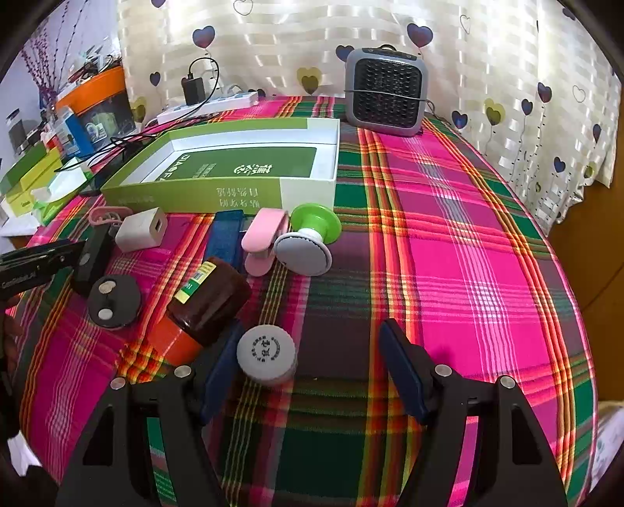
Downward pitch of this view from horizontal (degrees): 48
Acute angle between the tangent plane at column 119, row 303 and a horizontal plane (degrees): 29
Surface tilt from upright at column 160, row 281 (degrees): 90
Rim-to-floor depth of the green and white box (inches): 1.3
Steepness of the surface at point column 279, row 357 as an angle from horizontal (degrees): 2
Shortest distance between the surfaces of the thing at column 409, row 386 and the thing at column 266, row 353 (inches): 1.6
